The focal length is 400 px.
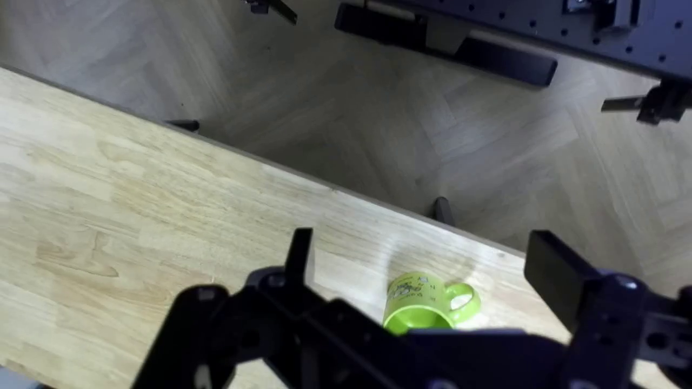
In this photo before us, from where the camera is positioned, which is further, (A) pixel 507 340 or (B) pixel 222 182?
(B) pixel 222 182

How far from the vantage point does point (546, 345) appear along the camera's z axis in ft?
0.302

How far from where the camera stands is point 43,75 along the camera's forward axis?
4.516ft

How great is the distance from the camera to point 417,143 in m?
1.186

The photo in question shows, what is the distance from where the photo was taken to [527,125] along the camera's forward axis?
1120mm

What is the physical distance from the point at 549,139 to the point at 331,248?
2.803 ft

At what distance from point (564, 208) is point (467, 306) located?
0.856m

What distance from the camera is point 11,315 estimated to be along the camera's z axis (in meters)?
0.671

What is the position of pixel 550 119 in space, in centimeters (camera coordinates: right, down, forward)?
(56.3, -21.5, 110.7)

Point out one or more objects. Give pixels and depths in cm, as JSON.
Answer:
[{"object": "cup", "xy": [416, 294], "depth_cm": 46.5}]

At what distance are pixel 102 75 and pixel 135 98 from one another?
0.142m

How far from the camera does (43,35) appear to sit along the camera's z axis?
4.422 ft

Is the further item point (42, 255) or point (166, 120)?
point (166, 120)

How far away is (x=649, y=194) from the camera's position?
1.104 m

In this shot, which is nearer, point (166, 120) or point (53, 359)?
point (53, 359)

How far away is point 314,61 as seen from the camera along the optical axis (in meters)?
1.198

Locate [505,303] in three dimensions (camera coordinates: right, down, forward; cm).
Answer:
(20.6, 14.0, 52.0)

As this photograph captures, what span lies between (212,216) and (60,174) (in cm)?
24.4
